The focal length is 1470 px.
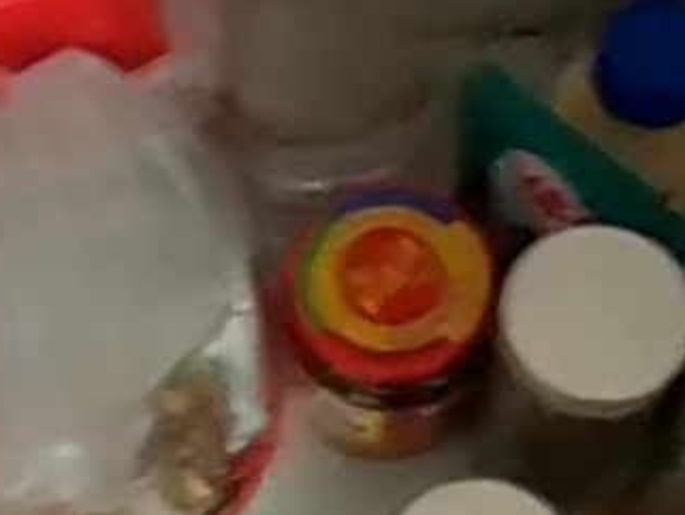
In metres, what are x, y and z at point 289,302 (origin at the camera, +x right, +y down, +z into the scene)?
(-0.018, 0.015, 0.499)

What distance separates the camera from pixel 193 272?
44.5cm

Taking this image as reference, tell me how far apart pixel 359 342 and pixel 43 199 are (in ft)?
0.451

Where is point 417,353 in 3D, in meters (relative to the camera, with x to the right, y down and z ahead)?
(0.025, 0.033, 0.500)

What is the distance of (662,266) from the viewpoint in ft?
1.511

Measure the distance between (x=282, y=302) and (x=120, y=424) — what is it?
9.7cm

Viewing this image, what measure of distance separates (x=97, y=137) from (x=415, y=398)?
0.550 ft

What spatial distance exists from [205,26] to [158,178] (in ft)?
0.204

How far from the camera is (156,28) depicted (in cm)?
46.1

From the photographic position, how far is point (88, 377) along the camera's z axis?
41.1cm

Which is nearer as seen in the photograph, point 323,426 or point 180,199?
point 180,199

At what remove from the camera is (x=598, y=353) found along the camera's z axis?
0.449m

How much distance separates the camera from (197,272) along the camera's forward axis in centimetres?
44.6

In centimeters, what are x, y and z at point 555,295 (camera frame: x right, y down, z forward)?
(6.6, 1.2, 45.6)

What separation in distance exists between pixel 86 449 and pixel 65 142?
8.6 cm

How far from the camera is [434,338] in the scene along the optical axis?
498 mm

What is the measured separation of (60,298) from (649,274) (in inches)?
7.16

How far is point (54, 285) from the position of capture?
1.332 ft

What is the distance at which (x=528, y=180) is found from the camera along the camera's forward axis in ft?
1.652
